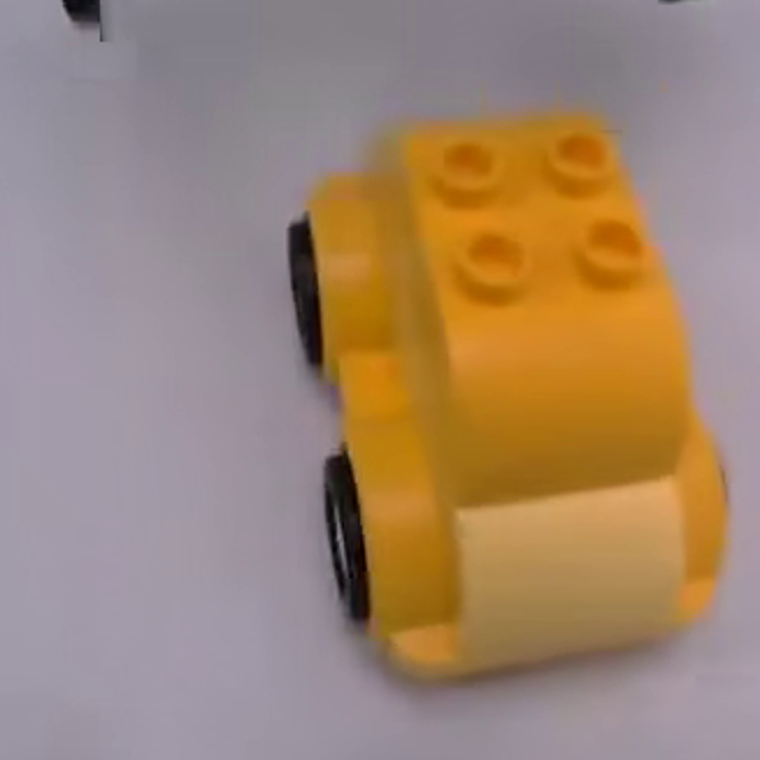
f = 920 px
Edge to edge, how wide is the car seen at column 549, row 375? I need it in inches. Roughly 2.1in.
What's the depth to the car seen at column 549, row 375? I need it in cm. Roughly 12.2cm.
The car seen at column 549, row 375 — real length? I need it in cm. Roughly 8.3cm.
